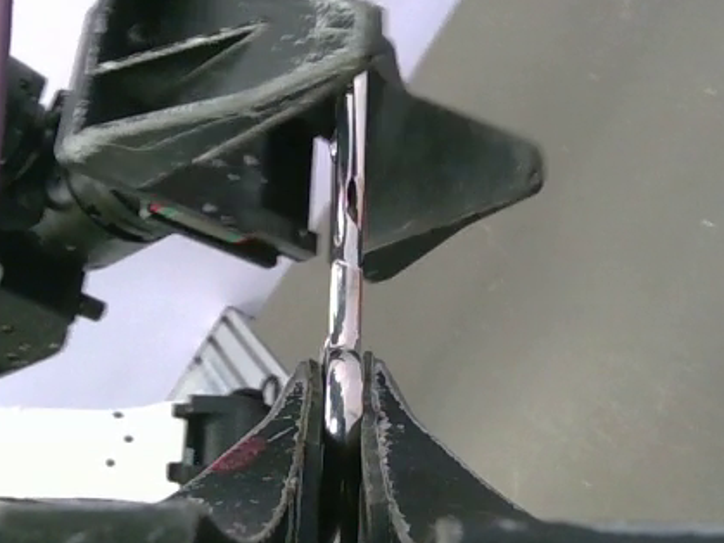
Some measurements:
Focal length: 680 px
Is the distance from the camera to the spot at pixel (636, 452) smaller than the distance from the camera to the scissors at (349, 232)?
no
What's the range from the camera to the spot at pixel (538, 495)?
44.1 centimeters
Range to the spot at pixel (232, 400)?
49.3 centimeters
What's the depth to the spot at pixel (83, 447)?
45.1 centimeters
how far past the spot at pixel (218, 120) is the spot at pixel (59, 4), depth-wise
47.3 centimeters
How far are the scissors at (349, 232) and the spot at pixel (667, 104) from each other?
44.6 centimeters
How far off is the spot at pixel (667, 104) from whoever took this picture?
50.0 centimeters
